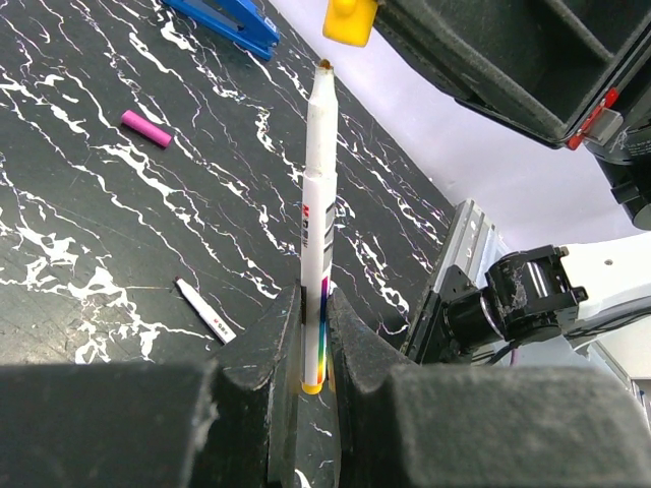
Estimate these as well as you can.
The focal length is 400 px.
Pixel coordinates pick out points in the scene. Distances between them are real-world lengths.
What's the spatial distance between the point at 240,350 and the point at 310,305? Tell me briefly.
~5.2 centimeters
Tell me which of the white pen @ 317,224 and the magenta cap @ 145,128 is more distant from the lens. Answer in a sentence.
The magenta cap, it's more distant.
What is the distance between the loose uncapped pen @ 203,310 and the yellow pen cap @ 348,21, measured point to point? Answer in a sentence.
My estimate is 25.2 centimeters.
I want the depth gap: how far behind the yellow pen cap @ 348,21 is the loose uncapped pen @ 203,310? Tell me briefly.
21.3 centimeters.
